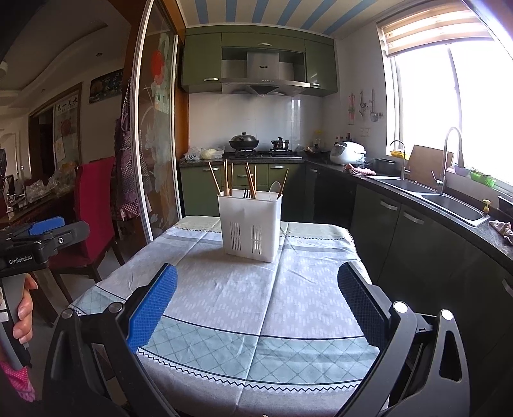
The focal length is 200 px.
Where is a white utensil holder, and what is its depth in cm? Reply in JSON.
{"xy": [250, 222], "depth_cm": 44.4}
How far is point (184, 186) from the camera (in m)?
1.89
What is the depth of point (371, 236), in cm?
101.4
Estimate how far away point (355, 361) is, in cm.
20.3
